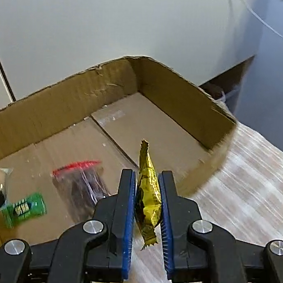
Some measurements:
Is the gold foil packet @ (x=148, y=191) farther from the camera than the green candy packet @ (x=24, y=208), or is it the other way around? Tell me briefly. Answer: The green candy packet is the farther one.
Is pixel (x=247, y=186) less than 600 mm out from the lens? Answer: Yes
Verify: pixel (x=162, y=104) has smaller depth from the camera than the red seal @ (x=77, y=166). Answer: No
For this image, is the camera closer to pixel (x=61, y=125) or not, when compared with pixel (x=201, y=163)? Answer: No
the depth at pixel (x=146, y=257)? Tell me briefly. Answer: Roughly 207 mm.
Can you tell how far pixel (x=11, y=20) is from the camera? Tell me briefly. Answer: Maybe 236 mm.
